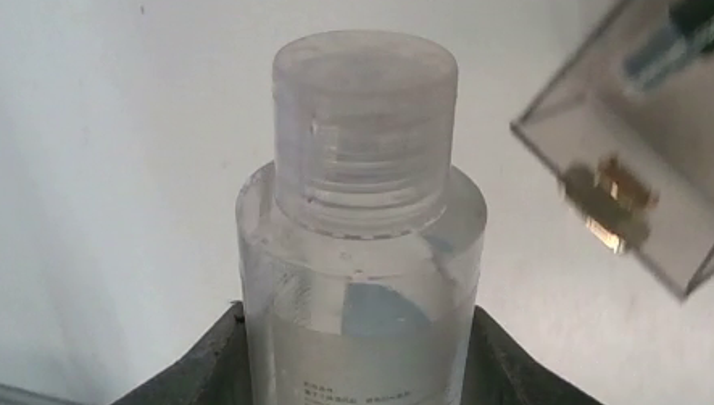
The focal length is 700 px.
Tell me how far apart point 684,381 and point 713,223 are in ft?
0.232

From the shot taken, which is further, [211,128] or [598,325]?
[211,128]

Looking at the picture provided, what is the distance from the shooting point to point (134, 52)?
445 millimetres

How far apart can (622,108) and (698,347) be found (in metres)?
0.103

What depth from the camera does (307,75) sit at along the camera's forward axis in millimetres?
96

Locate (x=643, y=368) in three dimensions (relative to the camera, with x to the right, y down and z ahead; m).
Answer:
(0.124, 0.072, 0.295)

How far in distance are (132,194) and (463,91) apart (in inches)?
10.54

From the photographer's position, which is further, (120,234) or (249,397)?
(120,234)

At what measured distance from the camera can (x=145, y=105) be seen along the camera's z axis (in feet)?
1.481

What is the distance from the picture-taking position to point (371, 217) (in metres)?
0.099

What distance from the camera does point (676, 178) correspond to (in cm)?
26.9

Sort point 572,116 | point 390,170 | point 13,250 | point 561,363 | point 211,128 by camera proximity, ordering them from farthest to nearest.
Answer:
point 13,250 > point 211,128 > point 561,363 > point 572,116 > point 390,170

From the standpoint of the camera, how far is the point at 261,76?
385 millimetres

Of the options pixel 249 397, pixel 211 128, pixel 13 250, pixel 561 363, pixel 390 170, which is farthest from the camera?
pixel 13 250

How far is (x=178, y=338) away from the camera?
1.628ft

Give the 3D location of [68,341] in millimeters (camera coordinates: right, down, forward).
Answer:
(-249, 120, 596)

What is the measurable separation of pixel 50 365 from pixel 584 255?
0.514m

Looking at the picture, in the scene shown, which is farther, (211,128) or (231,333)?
(211,128)

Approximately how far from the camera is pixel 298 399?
116mm

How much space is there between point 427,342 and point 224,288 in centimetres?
35.5

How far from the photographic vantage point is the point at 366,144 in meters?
0.095

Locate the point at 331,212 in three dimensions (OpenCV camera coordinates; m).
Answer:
(-0.004, 0.002, 0.100)

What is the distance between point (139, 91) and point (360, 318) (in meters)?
0.385
